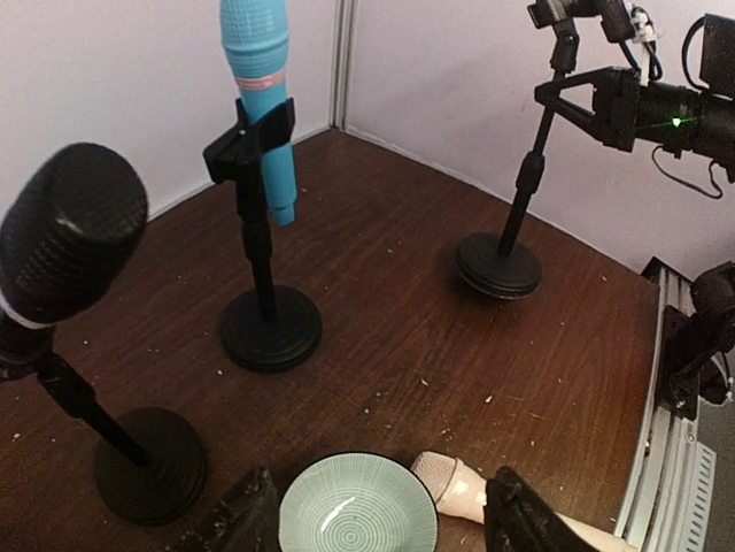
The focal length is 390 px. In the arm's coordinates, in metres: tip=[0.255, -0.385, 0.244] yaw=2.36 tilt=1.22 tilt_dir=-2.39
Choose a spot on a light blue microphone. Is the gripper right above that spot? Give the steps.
Light blue microphone: pixel (254, 23)
Spot straight below the gripper: below the picture
Gap right in the picture ≈ -0.081 m
Gap up in the picture ≈ 0.208 m
Picture right, in the arm's axes = (cos(yaw), sin(yaw)) = (cos(2.36), sin(2.36)) = (-0.710, 0.704)
Picture up, in the arm's axes = (-sin(yaw), cos(yaw)) = (-0.704, -0.710)
Move = gap right * picture right + gap up * picture up = -0.081 * (-0.710, 0.704) + 0.208 * (-0.704, -0.710) = (-0.089, -0.205) m
Goal = tip + move = (0.255, -0.385) + (-0.089, -0.205) = (0.166, -0.590) m
Length of the move = sqrt((-0.089)^2 + (-0.205)^2) = 0.223 m
Lined up (within 0.02 m)? 0.223 >= 0.02, so no
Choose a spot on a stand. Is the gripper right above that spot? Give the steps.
Stand: pixel (271, 324)
Spot straight below the gripper: below the picture
Gap right in the picture ≈ -0.094 m
Gap up in the picture ≈ 0.218 m
Picture right, in the arm's axes = (cos(yaw), sin(yaw)) = (cos(2.36), sin(2.36)) = (-0.710, 0.704)
Picture up, in the arm's axes = (-sin(yaw), cos(yaw)) = (-0.704, -0.710)
Move = gap right * picture right + gap up * picture up = -0.094 * (-0.710, 0.704) + 0.218 * (-0.704, -0.710) = (-0.087, -0.221) m
Goal = tip + move = (0.255, -0.385) + (-0.087, -0.221) = (0.168, -0.606) m
Length of the move = sqrt((-0.087)^2 + (-0.221)^2) = 0.238 m
Lined up (within 0.02 m)? 0.238 >= 0.02, so no
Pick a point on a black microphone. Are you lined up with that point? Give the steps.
Black microphone: pixel (72, 229)
Spot straight below the gripper: below the picture
Gap right in the picture ≈ -0.081 m
Gap up in the picture ≈ 0.034 m
Picture right, in the arm's axes = (cos(yaw), sin(yaw)) = (cos(2.36), sin(2.36)) = (-0.710, 0.704)
Picture up, in the arm's axes = (-sin(yaw), cos(yaw)) = (-0.704, -0.710)
Move = gap right * picture right + gap up * picture up = -0.081 * (-0.710, 0.704) + 0.034 * (-0.704, -0.710) = (0.034, -0.081) m
Goal = tip + move = (0.255, -0.385) + (0.034, -0.081) = (0.289, -0.466) m
Length of the move = sqrt(0.034^2 + (-0.081)^2) = 0.088 m
Lined up (within 0.02 m)? 0.088 >= 0.02, so no
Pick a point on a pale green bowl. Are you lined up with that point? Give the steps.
Pale green bowl: pixel (356, 500)
Spot straight below the gripper: below the picture
Gap right in the picture ≈ 0.000 m
Gap up in the picture ≈ 0.047 m
Picture right, in the arm's axes = (cos(yaw), sin(yaw)) = (cos(2.36), sin(2.36)) = (-0.710, 0.704)
Picture up, in the arm's axes = (-sin(yaw), cos(yaw)) = (-0.704, -0.710)
Move = gap right * picture right + gap up * picture up = 0.000 * (-0.710, 0.704) + 0.047 * (-0.704, -0.710) = (-0.033, -0.033) m
Goal = tip + move = (0.255, -0.385) + (-0.033, -0.033) = (0.222, -0.418) m
Length of the move = sqrt((-0.033)^2 + (-0.033)^2) = 0.047 m
Lined up (within 0.02 m)? 0.047 >= 0.02, so no
